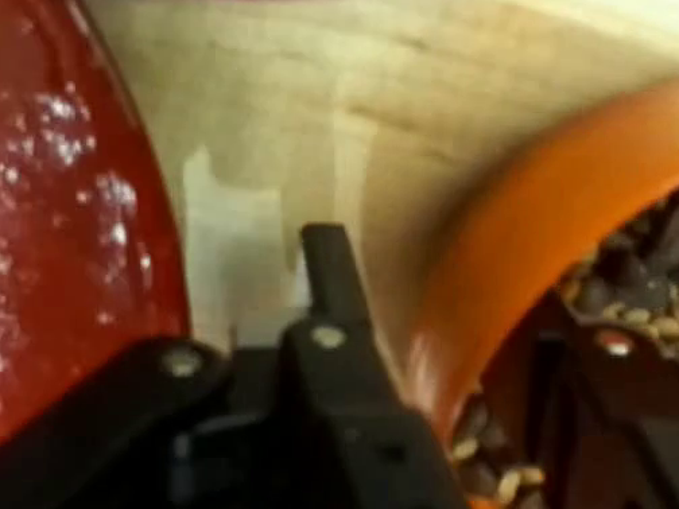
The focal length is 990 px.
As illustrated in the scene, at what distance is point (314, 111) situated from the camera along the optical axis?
6.62 inches

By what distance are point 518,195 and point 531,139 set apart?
0.061ft

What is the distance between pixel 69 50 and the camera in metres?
0.13

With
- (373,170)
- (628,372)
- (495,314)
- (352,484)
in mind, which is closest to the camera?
(352,484)

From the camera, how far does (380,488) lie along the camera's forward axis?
0.306 ft

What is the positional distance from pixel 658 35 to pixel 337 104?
5.7 cm

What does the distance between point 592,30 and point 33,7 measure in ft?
0.31

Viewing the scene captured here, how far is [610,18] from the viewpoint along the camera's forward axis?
0.17 m

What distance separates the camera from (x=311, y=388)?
115 millimetres

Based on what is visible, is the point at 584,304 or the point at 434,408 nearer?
the point at 434,408

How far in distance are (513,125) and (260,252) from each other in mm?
50

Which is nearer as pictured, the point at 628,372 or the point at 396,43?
the point at 628,372

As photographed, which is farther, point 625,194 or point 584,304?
point 584,304

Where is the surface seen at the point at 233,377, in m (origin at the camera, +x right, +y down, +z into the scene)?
(-0.014, 0.016, 0.126)

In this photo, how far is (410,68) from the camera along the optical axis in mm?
168

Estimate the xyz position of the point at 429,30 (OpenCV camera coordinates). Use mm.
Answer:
(15, -38, 166)

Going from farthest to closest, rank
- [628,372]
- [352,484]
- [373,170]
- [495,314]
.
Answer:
[373,170], [495,314], [628,372], [352,484]

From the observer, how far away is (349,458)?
96 mm

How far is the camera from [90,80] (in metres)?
0.14

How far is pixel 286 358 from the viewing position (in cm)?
12.4

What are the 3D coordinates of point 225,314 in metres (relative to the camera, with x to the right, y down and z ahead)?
(-0.021, 0.011, 0.184)

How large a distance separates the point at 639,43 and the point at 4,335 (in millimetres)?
119

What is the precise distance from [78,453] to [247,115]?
8.0cm
